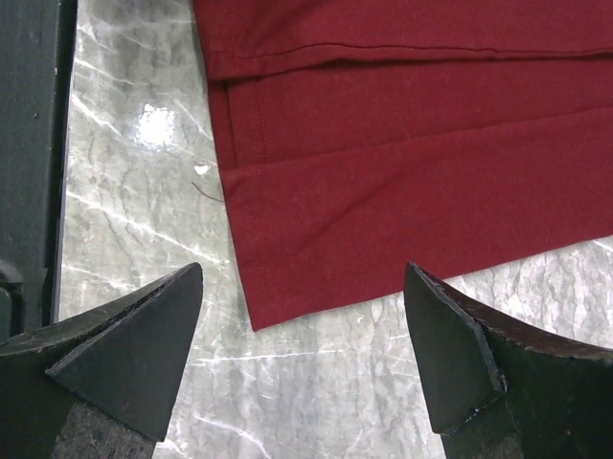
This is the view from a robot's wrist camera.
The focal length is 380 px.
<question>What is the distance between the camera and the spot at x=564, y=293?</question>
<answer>about 27.4 centimetres</answer>
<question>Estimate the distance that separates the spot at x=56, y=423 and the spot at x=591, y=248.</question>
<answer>about 33.1 centimetres</answer>
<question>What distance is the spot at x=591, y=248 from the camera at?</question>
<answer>about 27.8 centimetres</answer>
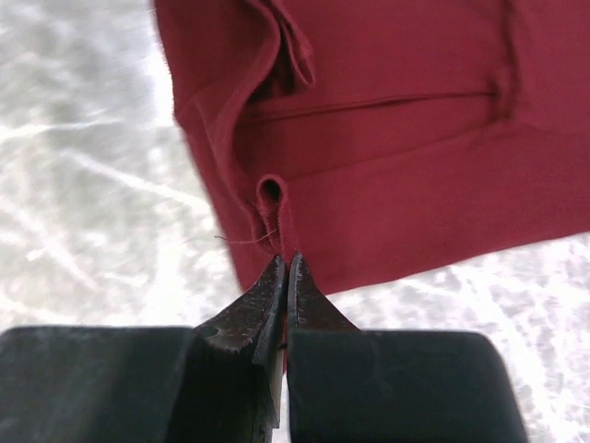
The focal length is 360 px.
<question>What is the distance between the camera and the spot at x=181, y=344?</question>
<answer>about 3.3 centimetres</answer>
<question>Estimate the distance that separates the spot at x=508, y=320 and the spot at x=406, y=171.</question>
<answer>about 15.6 centimetres</answer>
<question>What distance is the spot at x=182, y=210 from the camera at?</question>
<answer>about 27.0 centimetres</answer>
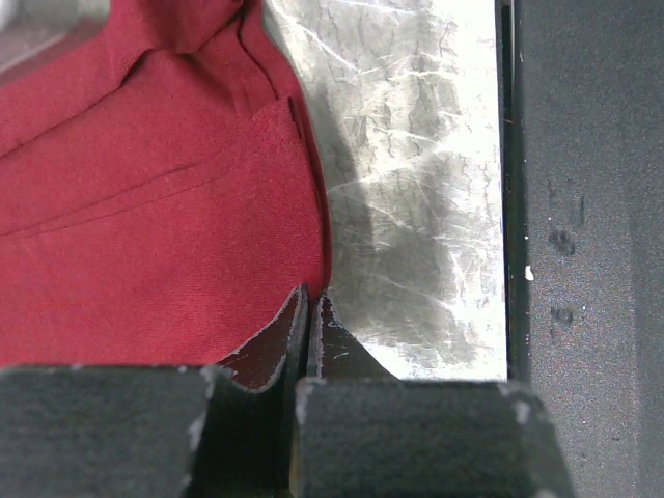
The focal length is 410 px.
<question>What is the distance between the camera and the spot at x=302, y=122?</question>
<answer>about 17.1 centimetres</answer>
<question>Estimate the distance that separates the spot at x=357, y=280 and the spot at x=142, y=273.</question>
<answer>about 11.4 centimetres</answer>
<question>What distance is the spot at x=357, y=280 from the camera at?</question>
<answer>about 17.6 centimetres</answer>
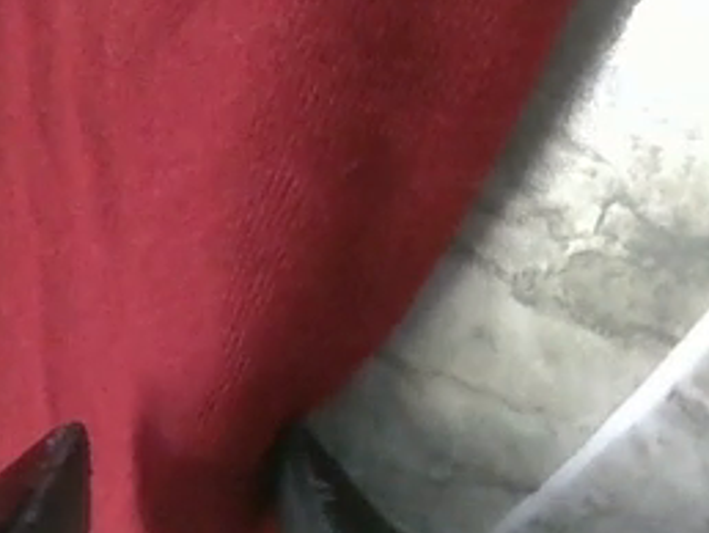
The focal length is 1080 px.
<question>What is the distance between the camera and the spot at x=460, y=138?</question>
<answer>about 10.1 centimetres</answer>
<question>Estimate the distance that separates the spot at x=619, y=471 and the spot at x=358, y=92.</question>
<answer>about 4.7 centimetres</answer>
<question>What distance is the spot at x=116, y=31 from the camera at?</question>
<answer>about 12.3 centimetres</answer>
